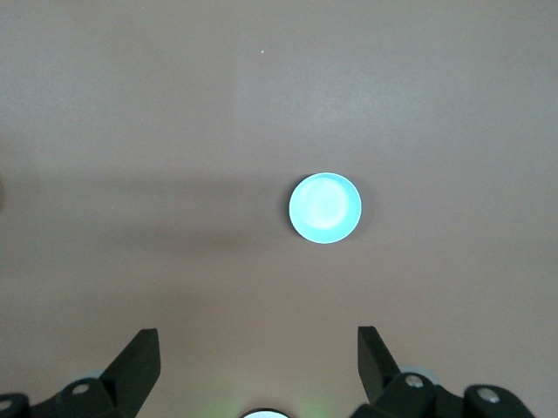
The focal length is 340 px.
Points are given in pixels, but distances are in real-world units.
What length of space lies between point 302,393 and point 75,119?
662 mm

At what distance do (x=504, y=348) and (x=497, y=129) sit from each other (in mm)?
421

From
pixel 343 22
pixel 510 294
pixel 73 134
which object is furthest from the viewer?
pixel 510 294

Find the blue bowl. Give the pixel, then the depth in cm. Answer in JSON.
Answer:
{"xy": [324, 208], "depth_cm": 59.0}

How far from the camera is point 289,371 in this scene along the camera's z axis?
66.5cm

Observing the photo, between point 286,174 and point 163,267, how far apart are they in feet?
0.935

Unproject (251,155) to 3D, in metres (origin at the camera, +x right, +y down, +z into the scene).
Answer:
(-0.051, -0.094, 0.578)

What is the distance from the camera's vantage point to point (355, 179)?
0.584 metres

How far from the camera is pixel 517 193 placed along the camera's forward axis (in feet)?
1.917

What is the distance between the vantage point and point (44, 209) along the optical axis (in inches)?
23.73

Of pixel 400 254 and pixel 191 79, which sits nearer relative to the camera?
pixel 191 79

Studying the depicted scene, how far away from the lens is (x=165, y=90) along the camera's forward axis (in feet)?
1.826

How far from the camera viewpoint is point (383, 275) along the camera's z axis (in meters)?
0.620

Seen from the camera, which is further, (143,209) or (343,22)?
(143,209)

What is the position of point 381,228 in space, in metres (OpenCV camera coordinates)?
(0.179, 0.033, 0.602)

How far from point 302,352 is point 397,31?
1.943 ft

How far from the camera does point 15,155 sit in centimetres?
58.3

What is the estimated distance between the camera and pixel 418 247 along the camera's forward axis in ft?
1.996
